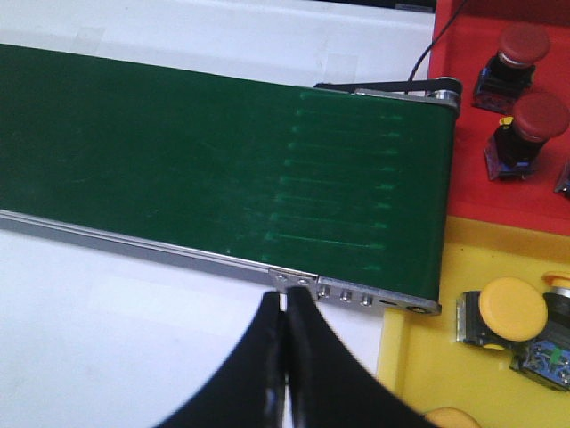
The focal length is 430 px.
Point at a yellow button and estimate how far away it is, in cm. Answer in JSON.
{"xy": [513, 309], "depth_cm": 25.9}
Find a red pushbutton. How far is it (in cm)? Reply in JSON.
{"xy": [523, 42], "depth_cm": 33.2}
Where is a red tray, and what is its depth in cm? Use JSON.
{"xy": [529, 204], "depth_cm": 36.4}
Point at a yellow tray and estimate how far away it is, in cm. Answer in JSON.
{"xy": [434, 372], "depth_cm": 32.0}
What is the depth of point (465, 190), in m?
0.373
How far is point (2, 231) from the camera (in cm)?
40.0
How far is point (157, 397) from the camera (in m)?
0.336
